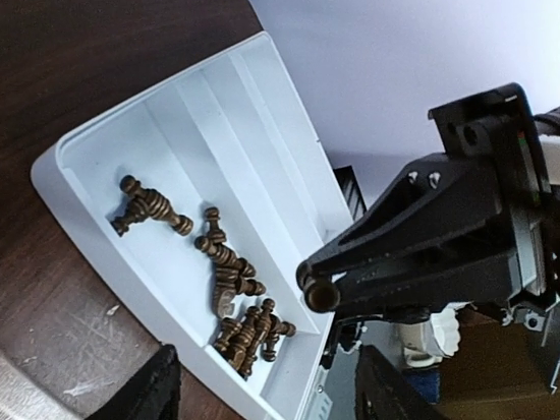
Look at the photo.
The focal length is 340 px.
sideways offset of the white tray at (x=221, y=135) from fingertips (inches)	left by 1.7
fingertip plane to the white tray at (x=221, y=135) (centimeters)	22.6
